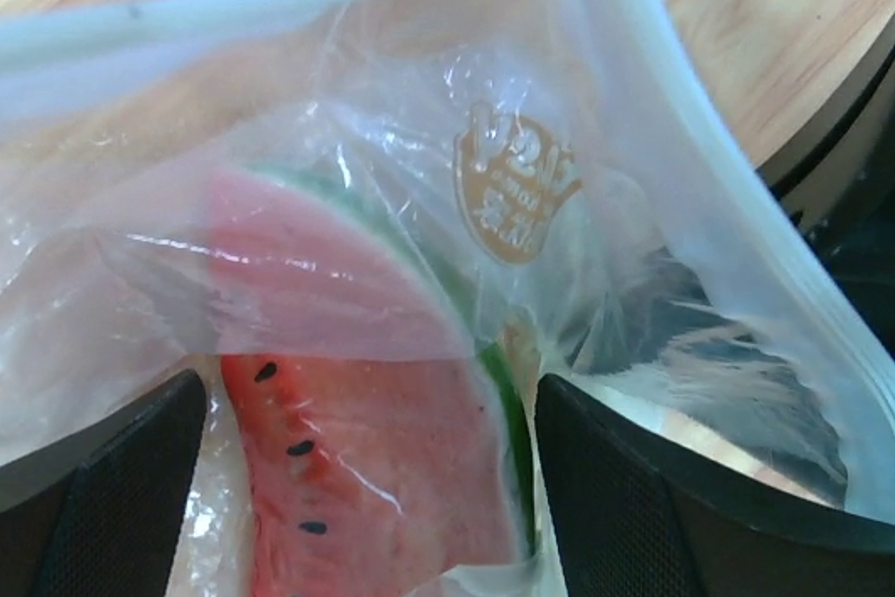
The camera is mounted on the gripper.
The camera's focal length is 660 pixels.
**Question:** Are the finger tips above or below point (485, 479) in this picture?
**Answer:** Above.

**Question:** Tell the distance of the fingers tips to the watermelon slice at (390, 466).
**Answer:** 17 mm.

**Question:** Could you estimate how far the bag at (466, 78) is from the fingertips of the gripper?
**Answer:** 76 mm.

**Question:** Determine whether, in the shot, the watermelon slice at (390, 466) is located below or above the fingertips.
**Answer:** Below.

